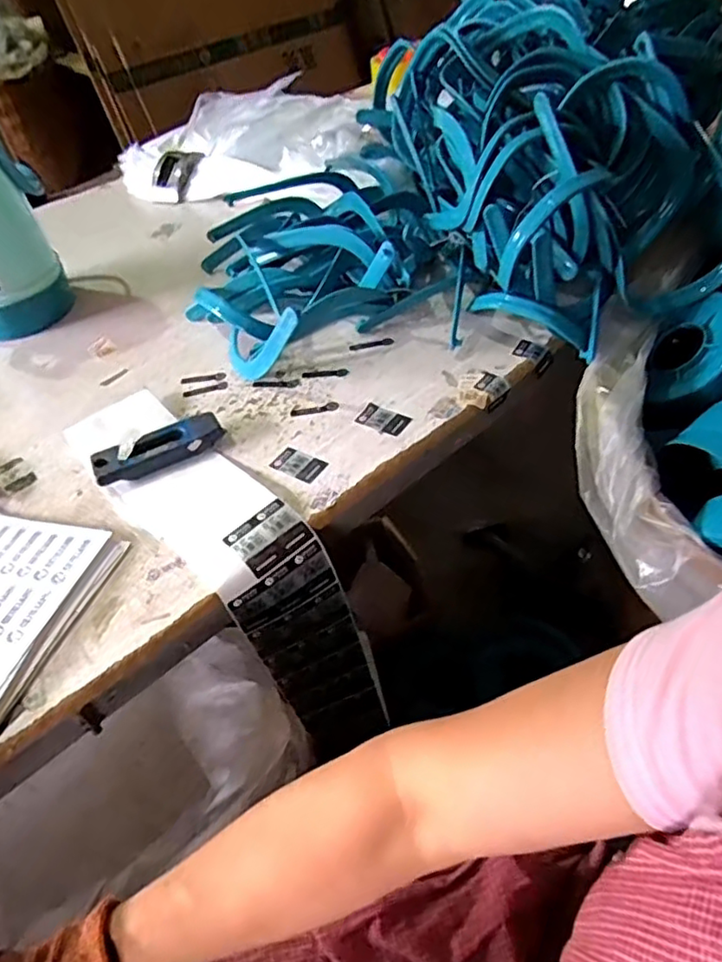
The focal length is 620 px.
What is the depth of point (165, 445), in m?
0.637
